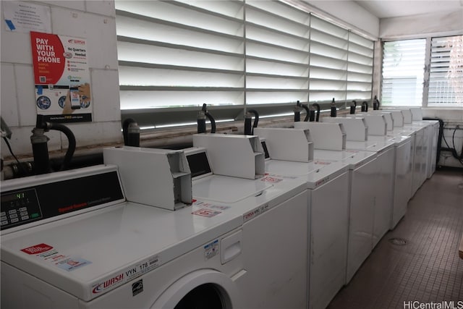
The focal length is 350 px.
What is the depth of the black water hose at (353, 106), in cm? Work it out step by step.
Opposite edges: (354, 100), (351, 114)
Physical size ≈ 20.4 cm
Size in pixels = √((354 − 351)² + (114 − 100)²) = 14 px
Depth = focal length × physical size ÷ size in pixels = 350 × 20.4 ÷ 14 = 510.0 cm
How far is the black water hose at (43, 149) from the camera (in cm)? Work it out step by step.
Opposite edges: (39, 114), (39, 174)
Physical size ≈ 26.0 cm
Size in pixels = 174 − 114 = 60 px
Depth = focal length × physical size ÷ size in pixels = 350 × 26.0 ÷ 60 = 151.7 cm
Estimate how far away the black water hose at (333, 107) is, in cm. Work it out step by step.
Opposite edges: (333, 97), (333, 117)
Physical size ≈ 24.1 cm
Size in pixels = 117 − 97 = 20 px
Depth = focal length × physical size ÷ size in pixels = 350 × 24.1 ÷ 20 = 421.8 cm
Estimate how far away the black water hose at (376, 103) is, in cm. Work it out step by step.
Opposite edges: (376, 95), (376, 110)
Physical size ≈ 26.3 cm
Size in pixels = 110 − 95 = 15 px
Depth = focal length × physical size ÷ size in pixels = 350 × 26.3 ÷ 15 = 613.7 cm
